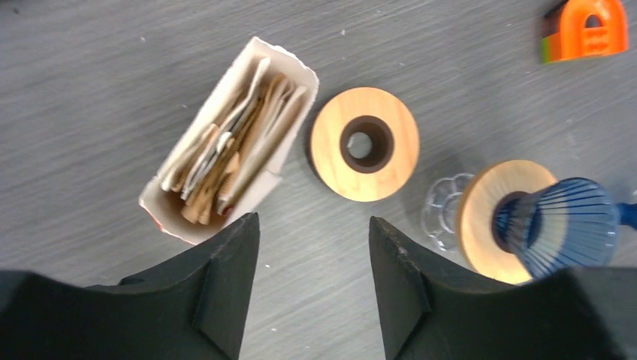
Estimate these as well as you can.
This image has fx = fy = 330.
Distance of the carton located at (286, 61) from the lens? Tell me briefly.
23.6 cm.
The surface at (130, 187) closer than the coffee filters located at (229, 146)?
nope
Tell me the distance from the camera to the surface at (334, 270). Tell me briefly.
The camera is 37.0 cm from the surface at (334, 270).
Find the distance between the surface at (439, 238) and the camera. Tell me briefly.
Maybe 39.6 cm.
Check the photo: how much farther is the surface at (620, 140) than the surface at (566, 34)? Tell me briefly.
Roughly 6.4 cm.
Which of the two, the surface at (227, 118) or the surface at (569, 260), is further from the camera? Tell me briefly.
That would be the surface at (569, 260).
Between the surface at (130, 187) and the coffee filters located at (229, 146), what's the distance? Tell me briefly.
Looks like 15.4 cm.
